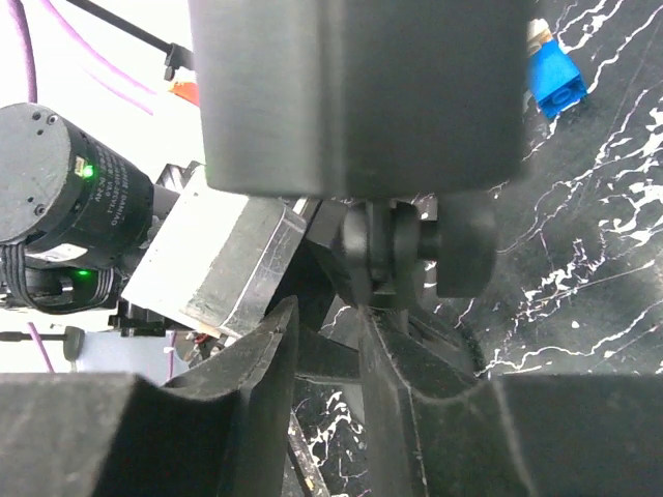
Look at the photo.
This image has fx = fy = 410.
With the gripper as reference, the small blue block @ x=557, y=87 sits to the right.
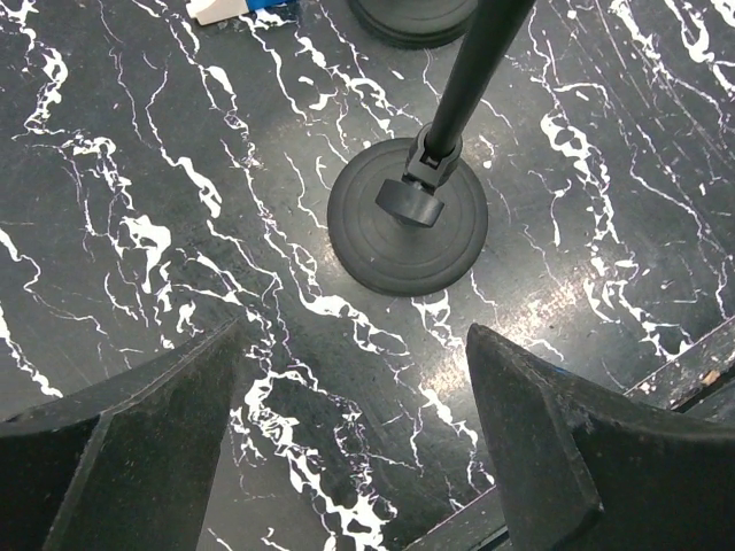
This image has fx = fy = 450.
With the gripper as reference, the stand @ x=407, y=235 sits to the right.
